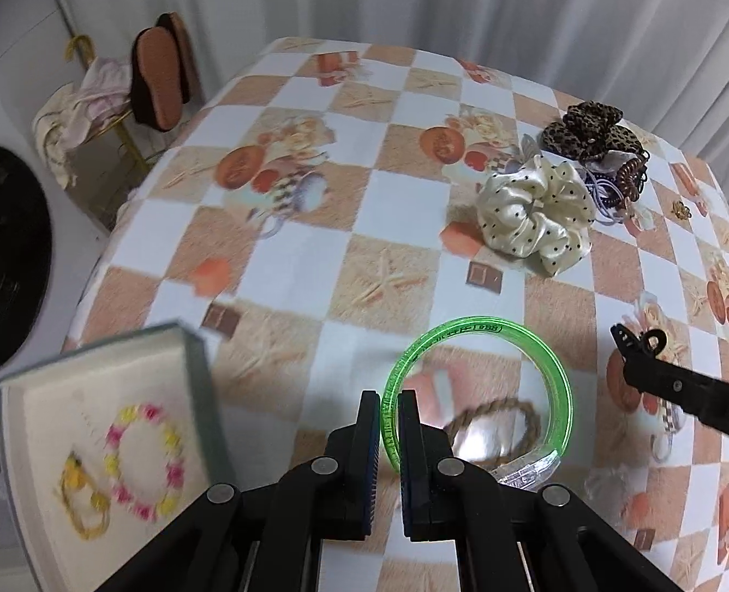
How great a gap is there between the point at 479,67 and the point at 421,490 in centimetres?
47.8

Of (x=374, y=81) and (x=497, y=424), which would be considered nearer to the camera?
(x=497, y=424)

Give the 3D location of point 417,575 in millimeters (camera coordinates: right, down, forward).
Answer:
(27, 161, 144)

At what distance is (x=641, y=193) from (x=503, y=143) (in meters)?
0.179

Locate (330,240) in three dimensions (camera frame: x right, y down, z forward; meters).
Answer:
(-0.024, -0.038, 0.232)

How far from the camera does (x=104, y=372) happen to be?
0.181 metres

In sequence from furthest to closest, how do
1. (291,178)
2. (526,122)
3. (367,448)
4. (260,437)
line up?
(526,122) → (291,178) → (260,437) → (367,448)

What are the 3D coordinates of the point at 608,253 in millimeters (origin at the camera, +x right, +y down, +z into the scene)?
(210, -40, 235)

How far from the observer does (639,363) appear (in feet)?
0.433

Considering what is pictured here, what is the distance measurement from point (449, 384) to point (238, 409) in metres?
0.128

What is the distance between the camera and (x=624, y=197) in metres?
0.251

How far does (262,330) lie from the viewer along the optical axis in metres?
0.204

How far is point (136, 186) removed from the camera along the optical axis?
98.7 centimetres

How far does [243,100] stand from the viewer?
0.993 ft

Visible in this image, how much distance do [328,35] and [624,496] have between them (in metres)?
0.782

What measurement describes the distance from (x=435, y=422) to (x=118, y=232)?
0.292 m

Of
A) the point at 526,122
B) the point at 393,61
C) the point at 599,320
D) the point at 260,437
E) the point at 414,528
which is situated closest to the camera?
the point at 414,528

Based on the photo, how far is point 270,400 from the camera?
18.7 centimetres

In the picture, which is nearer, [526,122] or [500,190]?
[500,190]

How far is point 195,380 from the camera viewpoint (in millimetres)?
183

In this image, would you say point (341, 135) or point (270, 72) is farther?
point (270, 72)

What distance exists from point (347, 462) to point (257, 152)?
267 millimetres

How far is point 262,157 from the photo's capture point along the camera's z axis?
264 millimetres
